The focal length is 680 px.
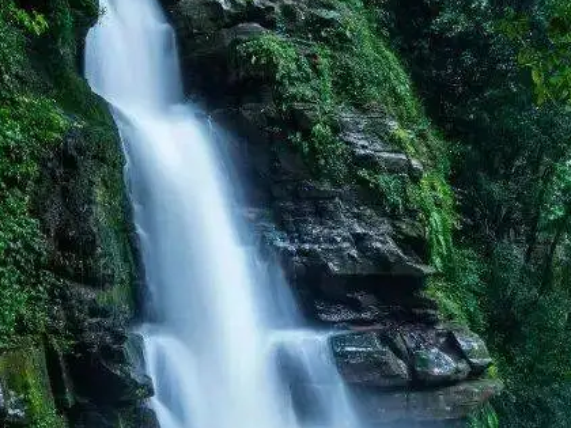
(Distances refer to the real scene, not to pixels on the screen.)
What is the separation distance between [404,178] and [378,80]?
2941 millimetres

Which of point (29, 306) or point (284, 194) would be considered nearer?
point (29, 306)

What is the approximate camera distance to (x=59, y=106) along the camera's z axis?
1102cm

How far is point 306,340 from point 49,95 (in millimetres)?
5637

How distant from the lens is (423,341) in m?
12.3

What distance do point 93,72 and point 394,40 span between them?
7.76 meters

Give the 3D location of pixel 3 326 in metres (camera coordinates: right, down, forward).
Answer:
(-3.17, 1.29, 8.29)

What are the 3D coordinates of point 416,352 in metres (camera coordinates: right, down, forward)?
(2.35, 2.49, 12.01)

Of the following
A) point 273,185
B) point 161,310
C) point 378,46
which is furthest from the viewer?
point 378,46

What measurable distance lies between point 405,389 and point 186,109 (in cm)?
749

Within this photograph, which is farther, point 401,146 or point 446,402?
point 401,146

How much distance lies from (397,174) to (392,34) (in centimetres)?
620

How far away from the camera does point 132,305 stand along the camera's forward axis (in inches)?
428

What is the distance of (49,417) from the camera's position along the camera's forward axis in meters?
8.13

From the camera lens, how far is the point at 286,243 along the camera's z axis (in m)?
12.9

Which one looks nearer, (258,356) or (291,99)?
(258,356)

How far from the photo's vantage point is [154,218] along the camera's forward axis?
12.2 metres

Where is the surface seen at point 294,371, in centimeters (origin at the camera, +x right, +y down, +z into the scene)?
(17, 272, 1180)

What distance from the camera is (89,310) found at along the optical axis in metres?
9.48

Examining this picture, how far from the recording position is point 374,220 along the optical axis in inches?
514

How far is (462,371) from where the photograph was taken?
12046 mm

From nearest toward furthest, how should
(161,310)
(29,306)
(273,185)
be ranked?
1. (29,306)
2. (161,310)
3. (273,185)

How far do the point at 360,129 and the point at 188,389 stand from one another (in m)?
6.33
